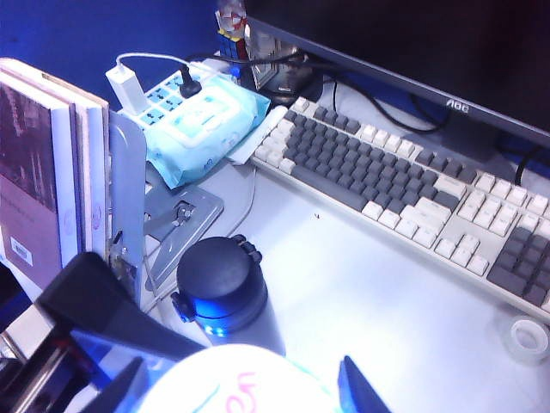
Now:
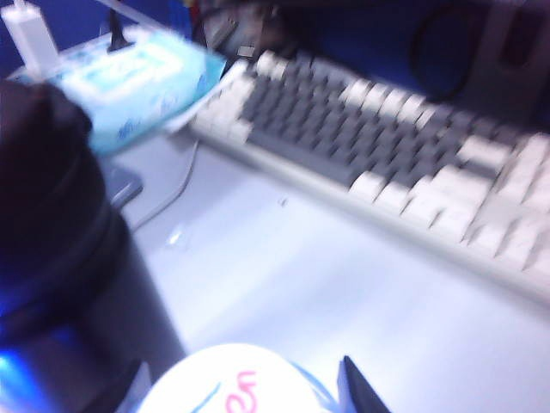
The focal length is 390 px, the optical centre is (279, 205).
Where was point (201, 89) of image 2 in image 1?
[255, 123]
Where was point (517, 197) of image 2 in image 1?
[470, 217]
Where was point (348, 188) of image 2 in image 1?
[360, 210]
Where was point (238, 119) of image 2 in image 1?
[285, 155]
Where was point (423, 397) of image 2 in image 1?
[400, 339]
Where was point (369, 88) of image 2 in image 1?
[375, 131]
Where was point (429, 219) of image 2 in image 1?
[411, 233]
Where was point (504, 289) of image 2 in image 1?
[456, 276]
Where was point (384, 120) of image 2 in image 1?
[385, 158]
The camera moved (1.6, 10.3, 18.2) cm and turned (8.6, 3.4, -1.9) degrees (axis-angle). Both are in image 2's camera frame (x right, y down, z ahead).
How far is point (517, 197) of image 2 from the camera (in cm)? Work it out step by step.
Same point in image 1: (470, 217)
Lens distortion: small
With the camera's turn undone = (470, 217) rotated by (-8.6, -3.4, 1.9) degrees = (444, 281)
Parallax in y = 281 - 197 = 84 px
Pixels from centre = 281 - 205 = 76 px
Depth = (focal length × move down - pixels from centre × move ahead) / parallax = (390 × 10.3 - 76 × 18.2) / 84 = (4017 - 1383.2) / 84 = 2633.8 / 84 = 31.4 cm
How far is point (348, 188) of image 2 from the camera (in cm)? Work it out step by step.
Same point in image 1: (360, 210)
Lens distortion: small
With the camera's turn undone = (360, 210) rotated by (-8.6, -3.4, 1.9) degrees = (336, 271)
Parallax in y = 271 - 188 = 83 px
Pixels from centre = 271 - 205 = 66 px
Depth = (focal length × move down - pixels from centre × move ahead) / parallax = (390 × 10.3 - 66 × 18.2) / 83 = (4017 - 1201.2) / 83 = 2815.8 / 83 = 33.9 cm
